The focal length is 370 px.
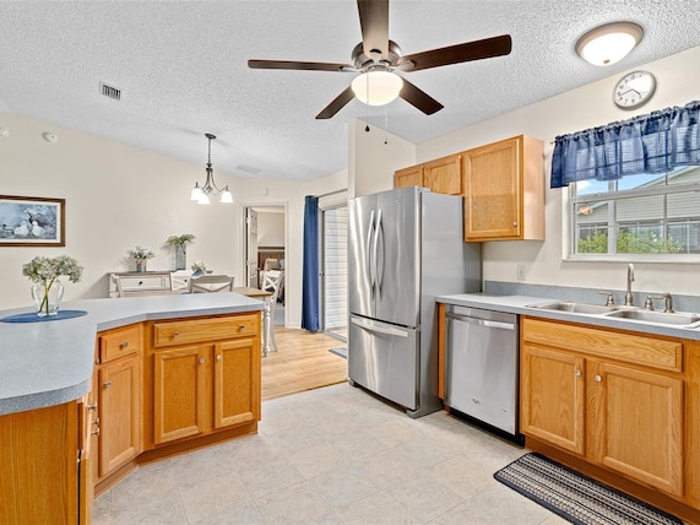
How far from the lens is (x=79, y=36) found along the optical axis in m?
2.64

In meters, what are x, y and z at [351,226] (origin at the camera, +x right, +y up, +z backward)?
(0.02, 0.34, -3.42)

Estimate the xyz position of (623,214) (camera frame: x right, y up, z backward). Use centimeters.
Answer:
(187, 33, -247)

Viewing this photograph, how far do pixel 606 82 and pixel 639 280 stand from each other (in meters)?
1.33

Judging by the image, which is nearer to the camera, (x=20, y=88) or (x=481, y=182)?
(x=481, y=182)

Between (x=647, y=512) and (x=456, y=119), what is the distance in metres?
2.98

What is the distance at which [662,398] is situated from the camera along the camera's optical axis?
172 cm

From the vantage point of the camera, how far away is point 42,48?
9.38 feet

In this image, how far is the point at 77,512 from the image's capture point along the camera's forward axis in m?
0.97

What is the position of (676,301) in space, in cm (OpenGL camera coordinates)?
(192, -23, -212)

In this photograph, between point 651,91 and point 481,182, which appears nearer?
point 651,91

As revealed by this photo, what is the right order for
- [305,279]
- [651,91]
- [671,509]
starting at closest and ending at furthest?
[671,509] → [651,91] → [305,279]

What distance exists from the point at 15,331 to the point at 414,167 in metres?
3.09

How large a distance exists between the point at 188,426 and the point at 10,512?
1.43m

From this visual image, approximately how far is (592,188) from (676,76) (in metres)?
0.76

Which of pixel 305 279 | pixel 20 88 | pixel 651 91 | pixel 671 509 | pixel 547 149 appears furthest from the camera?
pixel 305 279

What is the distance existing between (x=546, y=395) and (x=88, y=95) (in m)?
4.70

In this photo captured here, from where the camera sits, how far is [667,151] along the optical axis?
83.2 inches

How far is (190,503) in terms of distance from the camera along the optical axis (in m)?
1.85

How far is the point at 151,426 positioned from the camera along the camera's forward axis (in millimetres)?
2160

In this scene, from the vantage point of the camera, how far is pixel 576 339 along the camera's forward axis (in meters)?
2.03

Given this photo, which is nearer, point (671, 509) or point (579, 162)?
point (671, 509)

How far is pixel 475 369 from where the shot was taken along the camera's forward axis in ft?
8.47
